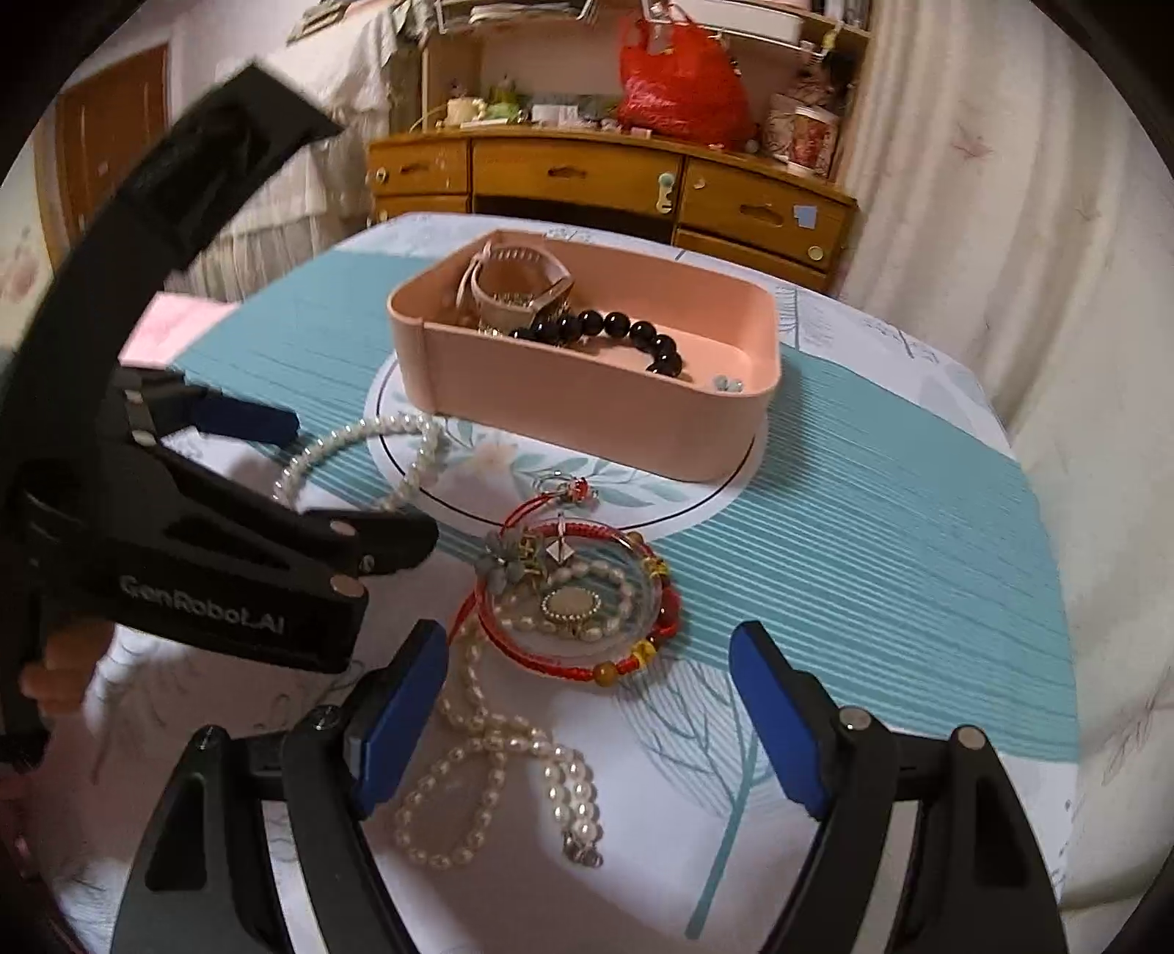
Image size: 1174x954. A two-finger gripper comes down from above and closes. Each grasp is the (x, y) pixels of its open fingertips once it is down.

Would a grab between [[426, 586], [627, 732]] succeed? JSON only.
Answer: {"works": false, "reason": "slips"}

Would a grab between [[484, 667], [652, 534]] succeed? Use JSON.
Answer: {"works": true}

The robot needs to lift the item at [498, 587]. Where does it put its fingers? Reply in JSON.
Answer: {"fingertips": [[541, 505], [628, 712]]}

